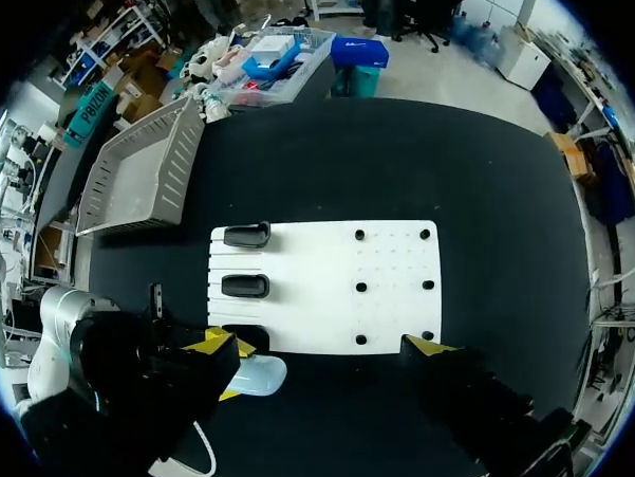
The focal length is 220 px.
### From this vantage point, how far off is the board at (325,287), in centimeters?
25.4 cm.

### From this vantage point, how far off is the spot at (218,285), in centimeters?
27.6 cm.

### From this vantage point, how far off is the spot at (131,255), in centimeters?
32.1 cm.

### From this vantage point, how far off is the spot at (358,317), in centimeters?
24.1 cm.

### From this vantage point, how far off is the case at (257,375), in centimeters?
12.9 cm.

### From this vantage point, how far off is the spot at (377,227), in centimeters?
26.2 cm.

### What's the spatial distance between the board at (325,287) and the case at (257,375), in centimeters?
14.1 cm.

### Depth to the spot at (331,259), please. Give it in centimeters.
26.1 cm.

